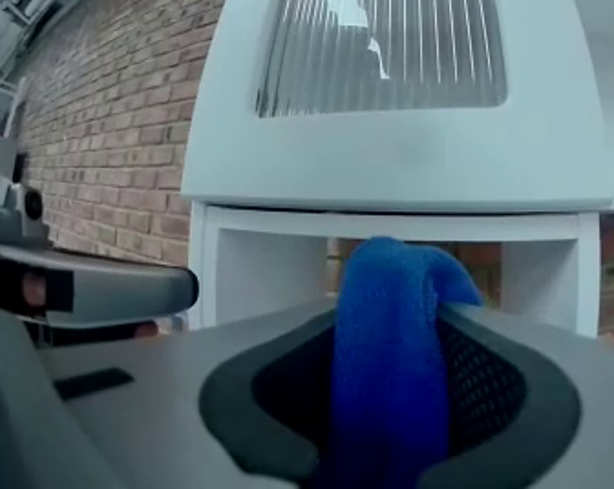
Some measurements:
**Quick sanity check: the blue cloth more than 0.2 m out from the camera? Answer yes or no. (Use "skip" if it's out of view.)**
no

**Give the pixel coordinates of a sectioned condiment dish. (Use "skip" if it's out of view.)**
skip

